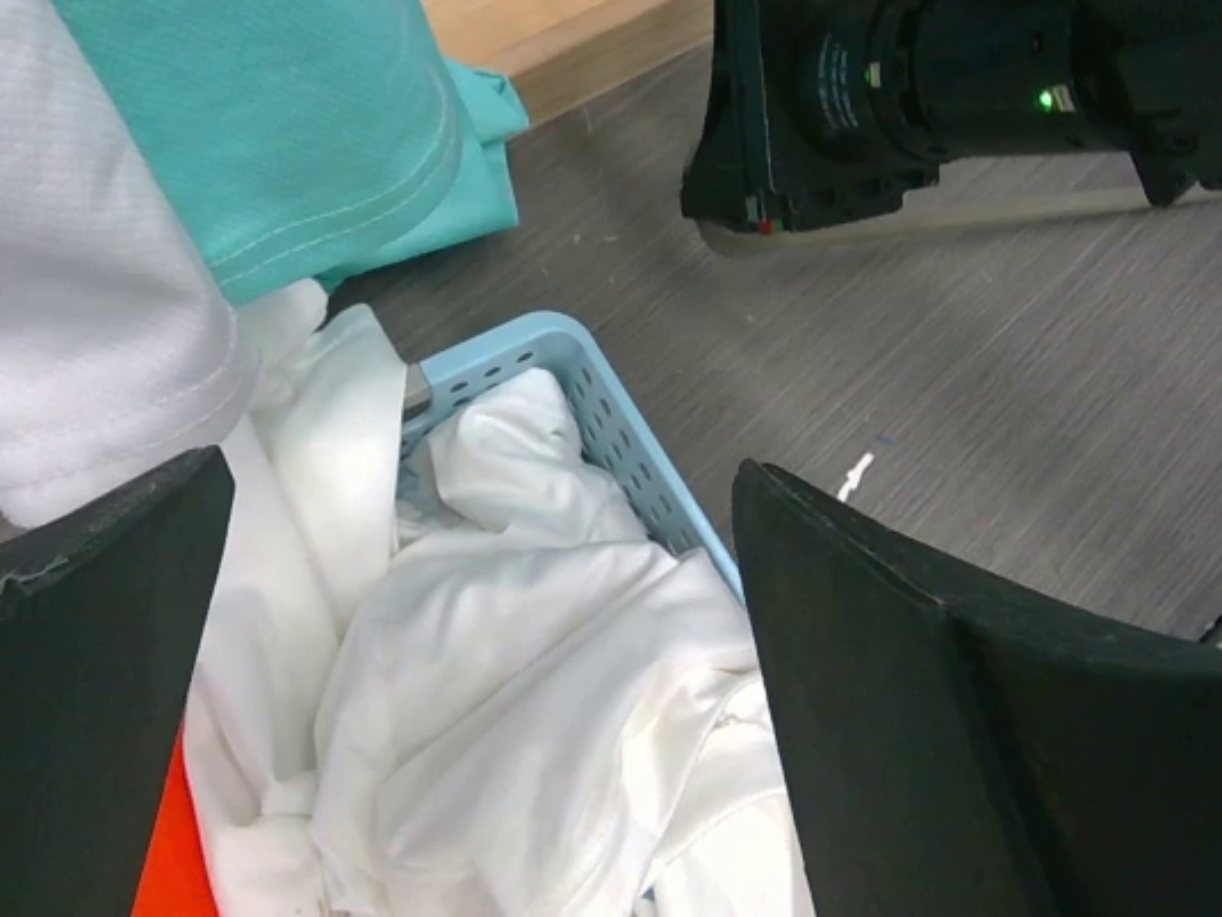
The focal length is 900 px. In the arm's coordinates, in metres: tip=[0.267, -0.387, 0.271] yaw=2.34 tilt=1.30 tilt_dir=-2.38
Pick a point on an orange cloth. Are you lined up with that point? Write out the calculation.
Orange cloth: pixel (176, 881)
Where the gripper would land if it went straight down: (466, 609)
Offset right in the picture ~ -0.082 m
Offset up in the picture ~ -0.075 m
Picture right, in the arm's axes = (cos(yaw), sin(yaw)) = (cos(2.34), sin(2.34)) = (-0.696, 0.718)
Picture up, in the arm's axes = (-sin(yaw), cos(yaw)) = (-0.718, -0.696)
Move = offset right * picture right + offset up * picture up = -0.082 * (-0.696, 0.718) + (-0.075) * (-0.718, -0.696) = (0.111, -0.007) m
New position = tip + move = (0.267, -0.387) + (0.111, -0.007) = (0.378, -0.394) m
Length of the move = sqrt(0.111**2 + (-0.007)**2) = 0.111 m
Lined up (within 0.02 m)? 0.111 >= 0.02, so no
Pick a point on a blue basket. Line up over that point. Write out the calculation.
Blue basket: pixel (550, 341)
Where the gripper would land if it went straight down: (466, 609)
Offset right in the picture ~ 0.031 m
Offset up in the picture ~ 0.112 m
Picture right, in the arm's axes = (cos(yaw), sin(yaw)) = (cos(2.34), sin(2.34)) = (-0.696, 0.718)
Picture up, in the arm's axes = (-sin(yaw), cos(yaw)) = (-0.718, -0.696)
Move = offset right * picture right + offset up * picture up = 0.031 * (-0.696, 0.718) + 0.112 * (-0.718, -0.696) = (-0.102, -0.056) m
New position = tip + move = (0.267, -0.387) + (-0.102, -0.056) = (0.165, -0.443) m
Length of the move = sqrt((-0.102)**2 + (-0.056)**2) = 0.116 m
Already lined up (within 0.02 m)? 0.116 >= 0.02, so no
